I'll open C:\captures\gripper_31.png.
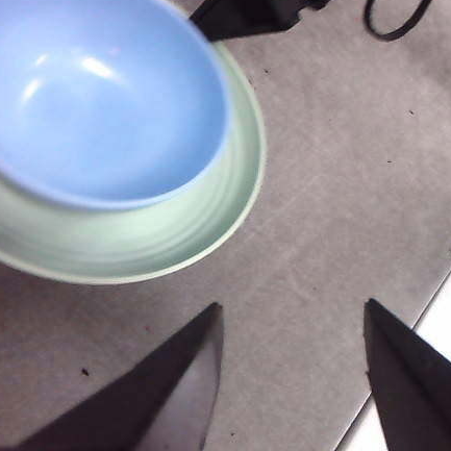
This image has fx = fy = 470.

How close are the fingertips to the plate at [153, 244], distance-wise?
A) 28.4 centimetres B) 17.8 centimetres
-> B) 17.8 centimetres
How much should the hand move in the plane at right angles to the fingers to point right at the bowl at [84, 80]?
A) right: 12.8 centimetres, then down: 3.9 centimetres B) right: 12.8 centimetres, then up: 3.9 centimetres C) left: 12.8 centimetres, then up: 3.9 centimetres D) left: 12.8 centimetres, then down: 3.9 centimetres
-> C) left: 12.8 centimetres, then up: 3.9 centimetres
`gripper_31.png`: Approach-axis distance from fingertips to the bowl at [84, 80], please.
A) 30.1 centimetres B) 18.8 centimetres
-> B) 18.8 centimetres
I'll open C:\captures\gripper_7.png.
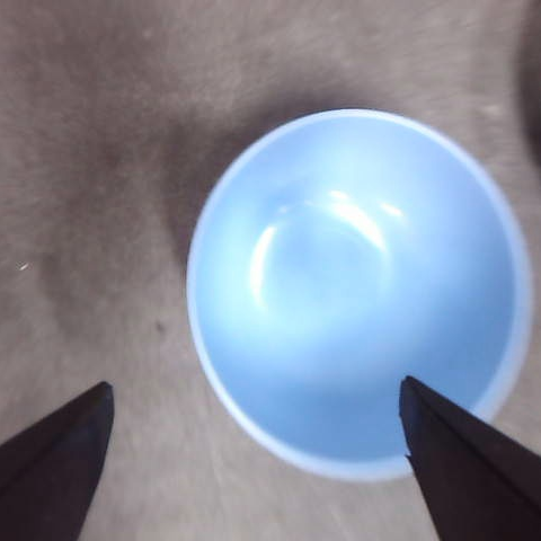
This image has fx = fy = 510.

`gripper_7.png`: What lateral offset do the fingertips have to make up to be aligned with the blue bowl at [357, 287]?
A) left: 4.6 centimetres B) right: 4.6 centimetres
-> B) right: 4.6 centimetres
